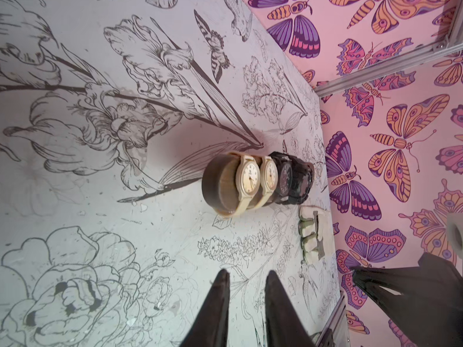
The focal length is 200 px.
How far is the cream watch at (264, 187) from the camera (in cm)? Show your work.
Actual size ≈ 5.1 cm
Edges: (261, 206), (271, 158)
Size in the image = √((271 − 261)² + (206 − 158)²) = 49 px
Depth = focal length × actual size ÷ size in the image = 200 × 5.1 ÷ 49 = 20.8 cm
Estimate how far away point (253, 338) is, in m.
0.302
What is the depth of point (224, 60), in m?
0.328
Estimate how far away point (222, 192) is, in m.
0.167
